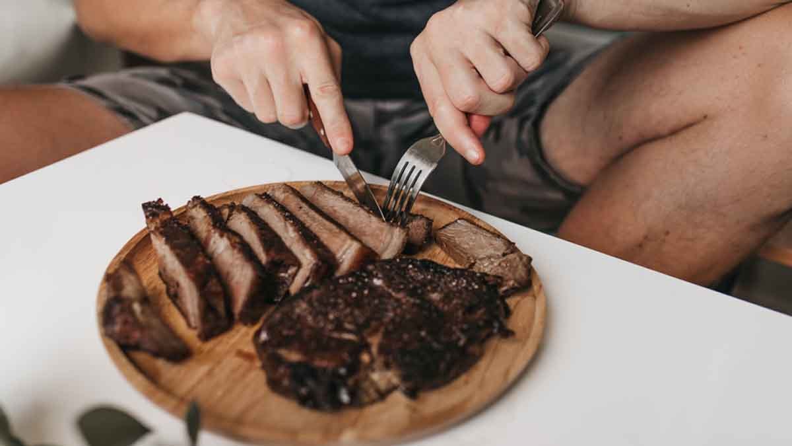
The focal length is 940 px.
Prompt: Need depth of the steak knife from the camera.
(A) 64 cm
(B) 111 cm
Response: A

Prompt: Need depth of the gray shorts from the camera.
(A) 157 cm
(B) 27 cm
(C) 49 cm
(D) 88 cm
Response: D

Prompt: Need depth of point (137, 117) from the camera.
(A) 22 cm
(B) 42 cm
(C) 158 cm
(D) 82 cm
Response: D

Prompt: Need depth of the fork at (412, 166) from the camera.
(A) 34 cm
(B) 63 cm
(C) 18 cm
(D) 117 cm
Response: B

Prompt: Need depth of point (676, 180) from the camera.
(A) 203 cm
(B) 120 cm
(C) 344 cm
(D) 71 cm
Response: D

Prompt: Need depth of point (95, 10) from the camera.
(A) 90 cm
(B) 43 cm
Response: A

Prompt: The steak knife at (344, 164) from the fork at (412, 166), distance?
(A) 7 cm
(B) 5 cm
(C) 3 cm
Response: B

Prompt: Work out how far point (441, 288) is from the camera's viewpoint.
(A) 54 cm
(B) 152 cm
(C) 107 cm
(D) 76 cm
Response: A

